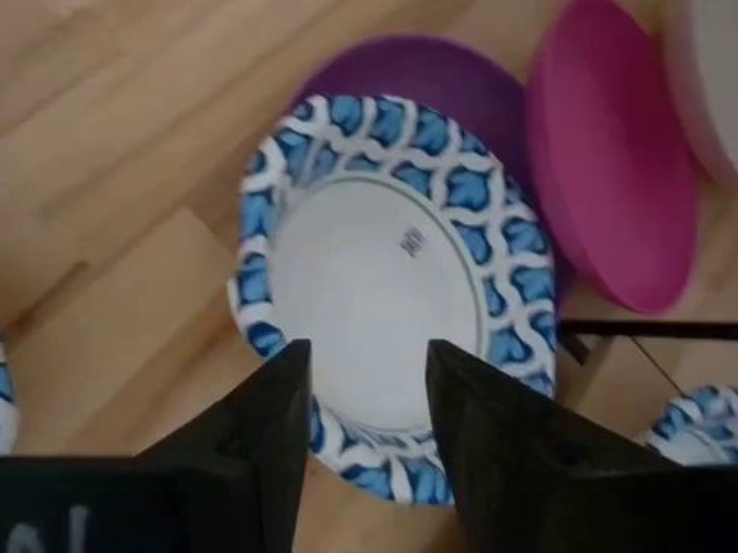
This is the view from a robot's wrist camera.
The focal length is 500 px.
pixel x=113, y=48 vs pixel x=540, y=297 closest:
pixel x=113, y=48
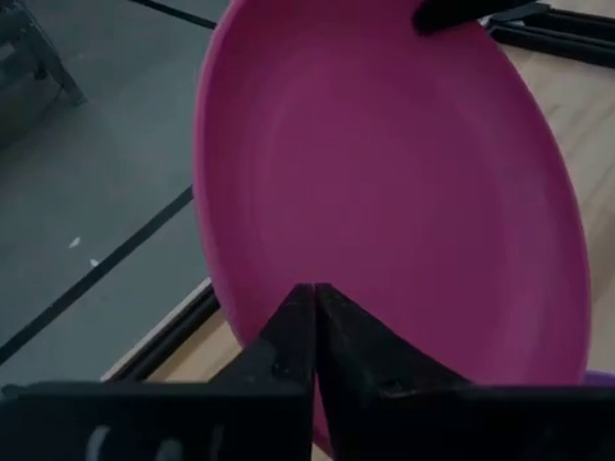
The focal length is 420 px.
pixel x=559, y=334 vs pixel x=14, y=73 closest:
pixel x=559, y=334
